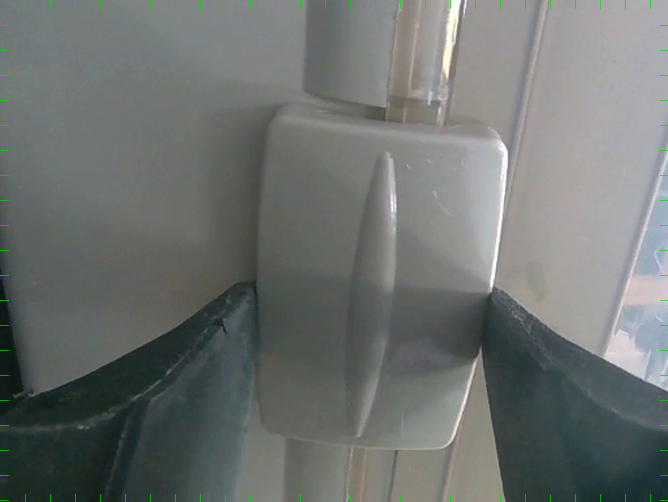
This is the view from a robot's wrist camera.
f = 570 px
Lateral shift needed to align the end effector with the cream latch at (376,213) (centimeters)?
Right: 0.2 cm

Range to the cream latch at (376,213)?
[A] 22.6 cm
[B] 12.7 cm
[B]

